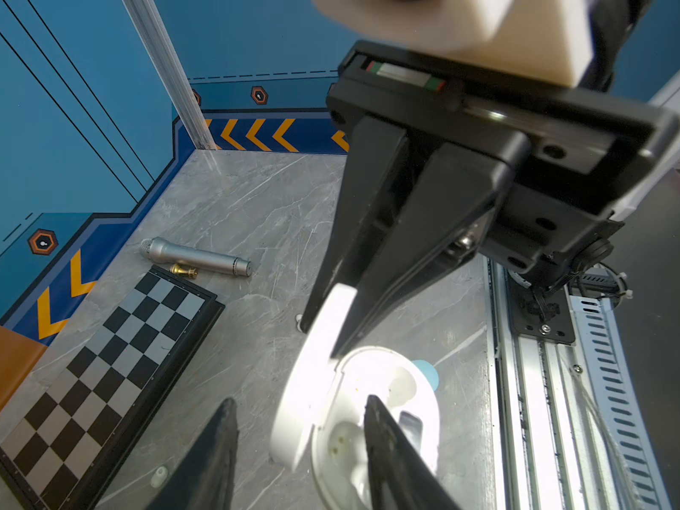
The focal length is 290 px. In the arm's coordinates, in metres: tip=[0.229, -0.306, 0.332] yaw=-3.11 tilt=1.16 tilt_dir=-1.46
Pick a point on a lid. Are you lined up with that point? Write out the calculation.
Lid: at (303, 394)
Where the gripper would land, going straight down: (298, 414)
Offset right in the picture ≈ 0.004 m
Offset up in the picture ≈ 0.002 m
Picture right, in the arm's axes = (cos(yaw), sin(yaw)) = (cos(-3.11), sin(-3.11)) = (-1.000, -0.032)
Picture up, in the arm's axes = (-sin(yaw), cos(yaw)) = (0.032, -1.000)
Move = offset right * picture right + offset up * picture up = 0.004 * (-1.000, -0.032) + 0.002 * (0.032, -1.000) = (-0.004, -0.002) m
Goal = tip + move = (0.229, -0.306) + (-0.004, -0.002) = (0.225, -0.308) m
Length of the move = sqrt((-0.004)^2 + (-0.002)^2) = 0.004 m
Lined up (within 0.02 m)? 0.004 < 0.02, so yes
